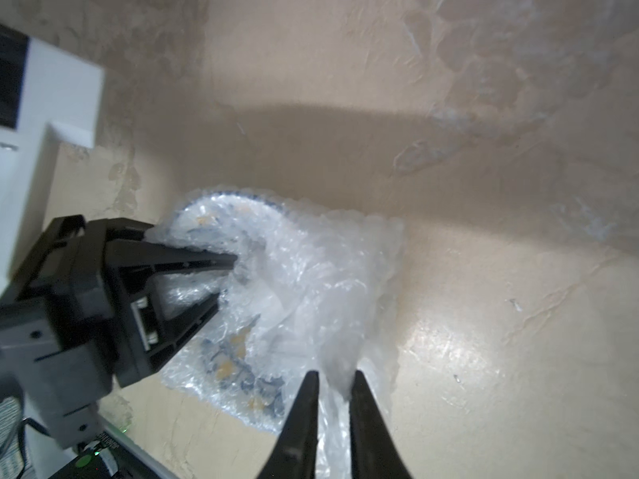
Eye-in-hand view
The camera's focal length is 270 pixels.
The z-distance from the camera to the spot at pixel 568,363 is 12.6 centimetres.
The camera's distance to the bowl at 231,367 comes out to 15.8 centimetres.
The distance between the lens and the spot at pixel 528,441 is 14.3 centimetres.
Judging by eye, the spot at pixel 281,95 is 16.7 centimetres from the camera.
